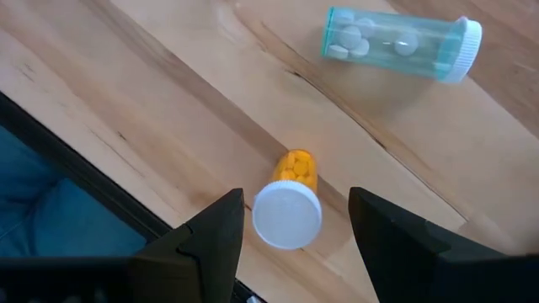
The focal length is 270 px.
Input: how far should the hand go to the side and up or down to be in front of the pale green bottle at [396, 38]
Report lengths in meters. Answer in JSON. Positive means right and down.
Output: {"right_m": 0.047, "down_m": -0.061}
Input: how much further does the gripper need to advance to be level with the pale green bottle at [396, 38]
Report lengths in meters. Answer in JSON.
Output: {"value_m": 0.041}
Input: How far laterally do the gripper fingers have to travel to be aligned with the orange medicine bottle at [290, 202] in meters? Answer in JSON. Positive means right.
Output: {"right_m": -0.004}
